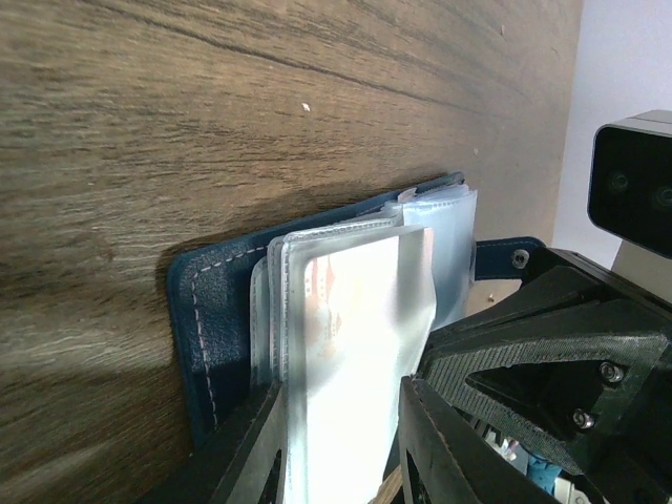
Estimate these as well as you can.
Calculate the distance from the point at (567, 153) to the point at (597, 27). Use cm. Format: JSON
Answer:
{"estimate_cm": 18.0}
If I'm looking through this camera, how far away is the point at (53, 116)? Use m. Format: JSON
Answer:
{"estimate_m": 0.055}
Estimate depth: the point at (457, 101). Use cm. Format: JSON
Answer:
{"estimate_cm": 18.9}
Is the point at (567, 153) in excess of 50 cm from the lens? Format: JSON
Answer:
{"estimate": true}
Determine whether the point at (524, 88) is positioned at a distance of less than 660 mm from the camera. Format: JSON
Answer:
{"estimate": true}
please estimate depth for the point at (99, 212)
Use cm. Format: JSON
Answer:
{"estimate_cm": 6.2}
